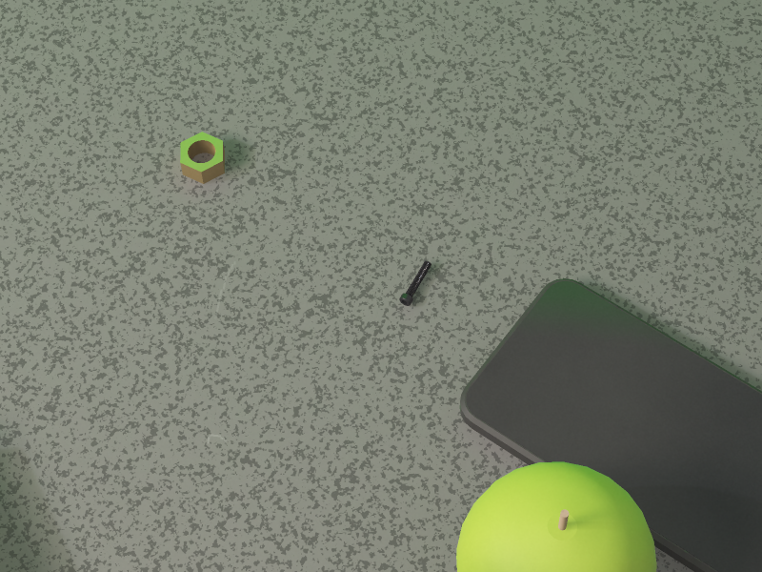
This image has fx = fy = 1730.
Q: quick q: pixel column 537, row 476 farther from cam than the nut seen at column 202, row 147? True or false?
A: False
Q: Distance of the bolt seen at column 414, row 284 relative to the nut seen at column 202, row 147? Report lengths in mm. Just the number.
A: 101
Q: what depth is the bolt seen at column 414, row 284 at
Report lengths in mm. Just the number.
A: 630
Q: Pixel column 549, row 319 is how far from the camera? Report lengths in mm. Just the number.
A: 616
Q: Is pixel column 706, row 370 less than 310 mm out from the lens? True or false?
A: False
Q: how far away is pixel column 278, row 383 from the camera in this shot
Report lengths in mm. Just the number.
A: 614
